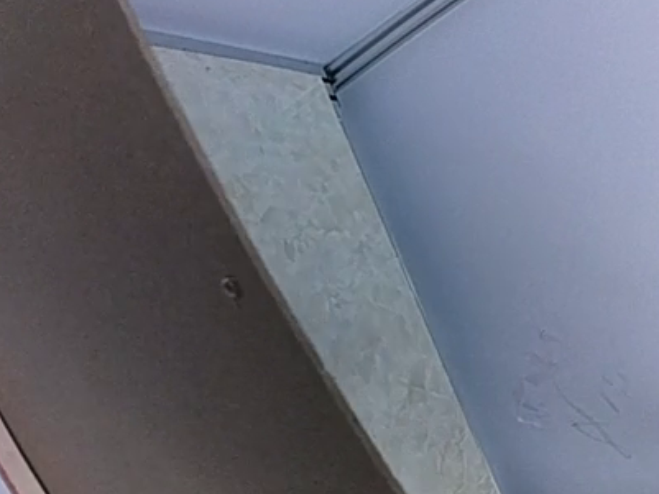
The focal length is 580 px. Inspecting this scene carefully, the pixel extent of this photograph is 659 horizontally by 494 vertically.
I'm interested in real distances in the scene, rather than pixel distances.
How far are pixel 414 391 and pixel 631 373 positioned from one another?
26.2cm

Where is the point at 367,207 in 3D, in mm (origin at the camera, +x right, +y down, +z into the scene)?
(45, -48, 700)

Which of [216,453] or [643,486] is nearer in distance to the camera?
[216,453]

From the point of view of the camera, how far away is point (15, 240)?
182 mm

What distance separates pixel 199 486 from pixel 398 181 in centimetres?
66.8

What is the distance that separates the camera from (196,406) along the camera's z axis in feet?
0.464

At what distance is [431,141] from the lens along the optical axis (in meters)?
0.758

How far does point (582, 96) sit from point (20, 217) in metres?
0.624

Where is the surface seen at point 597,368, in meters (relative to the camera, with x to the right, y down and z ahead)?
(0.320, 0.146, 0.635)

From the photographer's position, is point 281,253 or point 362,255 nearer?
point 281,253

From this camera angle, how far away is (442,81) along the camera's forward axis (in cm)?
74.0

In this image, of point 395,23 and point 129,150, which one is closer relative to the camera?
point 129,150

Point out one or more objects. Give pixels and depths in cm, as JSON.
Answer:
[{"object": "board", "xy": [110, 337], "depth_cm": 15.8}]

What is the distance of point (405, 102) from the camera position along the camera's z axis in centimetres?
78.0

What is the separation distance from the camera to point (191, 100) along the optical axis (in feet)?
1.826

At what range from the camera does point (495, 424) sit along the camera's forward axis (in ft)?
2.384

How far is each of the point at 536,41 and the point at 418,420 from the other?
0.472 meters

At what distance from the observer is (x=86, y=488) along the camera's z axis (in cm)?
24.1
